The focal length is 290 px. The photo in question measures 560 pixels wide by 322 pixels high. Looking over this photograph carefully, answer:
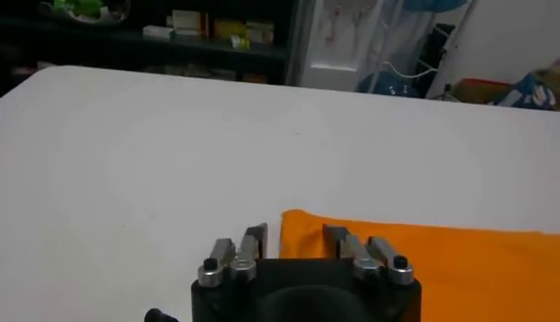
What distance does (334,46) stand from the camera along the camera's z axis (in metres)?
1.37

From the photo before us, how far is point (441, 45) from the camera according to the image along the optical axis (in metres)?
1.51

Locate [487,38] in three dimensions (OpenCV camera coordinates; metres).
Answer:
(1.253, -0.766, 1.737)

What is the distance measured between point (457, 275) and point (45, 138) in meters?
0.39

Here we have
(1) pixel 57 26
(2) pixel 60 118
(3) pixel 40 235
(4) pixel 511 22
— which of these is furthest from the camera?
(4) pixel 511 22

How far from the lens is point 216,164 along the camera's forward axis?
0.28 meters

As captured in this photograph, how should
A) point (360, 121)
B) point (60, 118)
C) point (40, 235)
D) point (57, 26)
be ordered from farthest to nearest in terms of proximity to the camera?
point (57, 26) > point (360, 121) > point (60, 118) > point (40, 235)

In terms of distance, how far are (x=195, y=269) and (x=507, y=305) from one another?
22.8 centimetres

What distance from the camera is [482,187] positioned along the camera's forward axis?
31.3cm

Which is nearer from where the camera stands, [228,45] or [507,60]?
[228,45]

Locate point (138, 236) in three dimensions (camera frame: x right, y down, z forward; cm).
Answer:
(-10.8, 5.5, 21.4)

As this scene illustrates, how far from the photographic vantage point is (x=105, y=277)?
0.19 meters

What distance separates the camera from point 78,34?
1310 millimetres

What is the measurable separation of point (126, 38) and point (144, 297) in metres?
1.50

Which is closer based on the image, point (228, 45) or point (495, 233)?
point (495, 233)

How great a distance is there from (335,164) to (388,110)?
16.8 centimetres

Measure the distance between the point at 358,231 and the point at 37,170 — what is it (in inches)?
11.25

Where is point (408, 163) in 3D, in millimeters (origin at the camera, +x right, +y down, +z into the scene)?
(144, -1, 329)

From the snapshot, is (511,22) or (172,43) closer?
(172,43)

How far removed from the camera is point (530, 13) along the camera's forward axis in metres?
1.66

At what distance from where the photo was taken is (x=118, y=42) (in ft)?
4.44

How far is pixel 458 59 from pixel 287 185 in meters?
2.01

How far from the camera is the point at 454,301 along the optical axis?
20.5 cm
